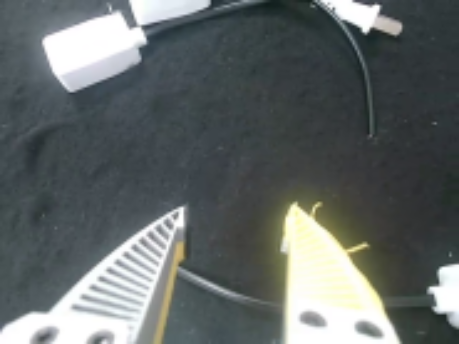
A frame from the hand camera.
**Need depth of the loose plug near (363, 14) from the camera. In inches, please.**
7

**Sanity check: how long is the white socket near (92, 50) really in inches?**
2

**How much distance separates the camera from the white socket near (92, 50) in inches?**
7

